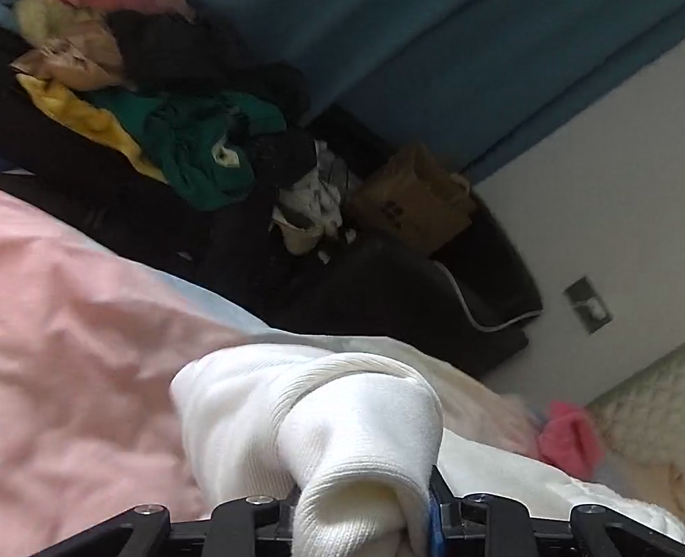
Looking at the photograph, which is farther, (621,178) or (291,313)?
(621,178)

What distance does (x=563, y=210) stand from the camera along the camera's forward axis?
1.558m

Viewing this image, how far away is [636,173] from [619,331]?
21.16 inches

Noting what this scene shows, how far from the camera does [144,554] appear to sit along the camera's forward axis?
0.073 meters

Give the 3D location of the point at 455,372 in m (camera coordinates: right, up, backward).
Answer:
(0.156, -0.128, -0.679)

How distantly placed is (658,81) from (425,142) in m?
0.891

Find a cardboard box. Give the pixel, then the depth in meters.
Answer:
[414,201], 1.384 meters

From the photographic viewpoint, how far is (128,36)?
2.914 ft

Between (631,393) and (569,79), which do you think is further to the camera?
(569,79)

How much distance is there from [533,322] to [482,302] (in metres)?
0.318

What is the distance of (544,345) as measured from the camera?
1.423 metres

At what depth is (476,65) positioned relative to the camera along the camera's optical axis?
146.8 cm

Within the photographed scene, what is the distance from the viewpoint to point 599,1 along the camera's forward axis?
4.305ft

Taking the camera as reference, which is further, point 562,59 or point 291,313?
point 562,59

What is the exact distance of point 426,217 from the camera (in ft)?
4.596

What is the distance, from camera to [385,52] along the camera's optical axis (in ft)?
4.394

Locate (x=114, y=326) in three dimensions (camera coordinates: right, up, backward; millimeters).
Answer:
(-177, -32, -364)

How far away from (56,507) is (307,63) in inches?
51.74

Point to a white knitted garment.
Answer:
(360, 425)
